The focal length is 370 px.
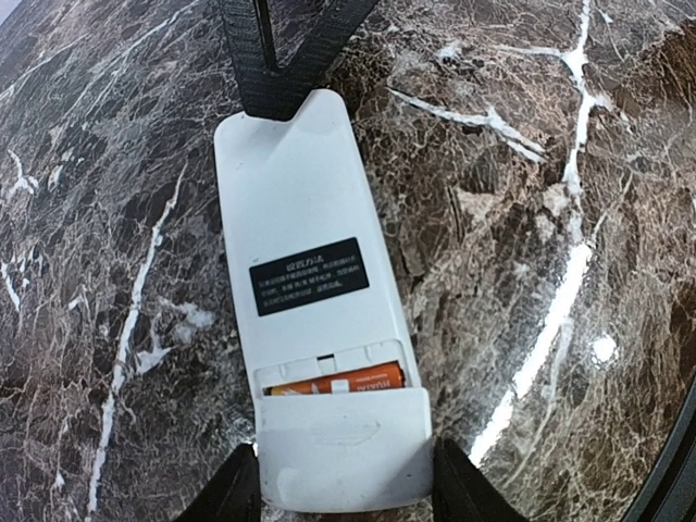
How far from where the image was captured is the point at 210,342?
136 mm

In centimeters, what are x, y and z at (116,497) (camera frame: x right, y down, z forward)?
(-10.1, 10.7, 12.6)

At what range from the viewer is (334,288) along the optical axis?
0.380ft

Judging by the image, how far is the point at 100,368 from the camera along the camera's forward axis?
14.1cm

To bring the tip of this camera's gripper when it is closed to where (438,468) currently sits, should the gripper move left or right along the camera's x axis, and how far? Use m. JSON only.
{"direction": "right", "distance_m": 0.024}

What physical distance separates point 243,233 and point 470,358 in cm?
9.0

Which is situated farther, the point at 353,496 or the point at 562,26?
the point at 562,26

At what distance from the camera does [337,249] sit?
11.8 centimetres

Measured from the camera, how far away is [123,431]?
13.3 centimetres

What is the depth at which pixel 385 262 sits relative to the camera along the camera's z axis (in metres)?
0.116

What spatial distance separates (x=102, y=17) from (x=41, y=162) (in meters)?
0.131

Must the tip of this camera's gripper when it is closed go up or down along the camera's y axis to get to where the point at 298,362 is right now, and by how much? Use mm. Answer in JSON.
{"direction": "up", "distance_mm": 23}

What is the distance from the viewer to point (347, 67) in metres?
0.157

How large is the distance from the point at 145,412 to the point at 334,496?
0.300 feet

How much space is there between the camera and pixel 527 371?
0.118 meters

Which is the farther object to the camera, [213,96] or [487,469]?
[213,96]

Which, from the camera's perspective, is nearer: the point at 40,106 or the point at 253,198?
the point at 253,198

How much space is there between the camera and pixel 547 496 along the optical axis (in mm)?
105

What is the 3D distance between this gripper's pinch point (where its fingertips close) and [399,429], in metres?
0.017

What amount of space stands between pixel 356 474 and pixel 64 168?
215 mm

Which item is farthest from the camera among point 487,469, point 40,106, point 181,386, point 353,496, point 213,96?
point 40,106

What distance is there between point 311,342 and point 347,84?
0.113 meters

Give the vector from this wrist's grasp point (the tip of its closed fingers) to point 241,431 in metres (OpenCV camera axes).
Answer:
(-0.039, 0.009, 0.034)

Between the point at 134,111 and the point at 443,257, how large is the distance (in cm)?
17.4

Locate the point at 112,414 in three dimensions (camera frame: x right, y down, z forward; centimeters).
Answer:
(-10.0, 6.7, 13.5)

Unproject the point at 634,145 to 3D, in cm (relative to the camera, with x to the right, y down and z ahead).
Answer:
(13.7, -5.4, 12.9)

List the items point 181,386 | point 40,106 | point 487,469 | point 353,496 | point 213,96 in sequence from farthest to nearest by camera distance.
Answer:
point 40,106, point 213,96, point 181,386, point 487,469, point 353,496
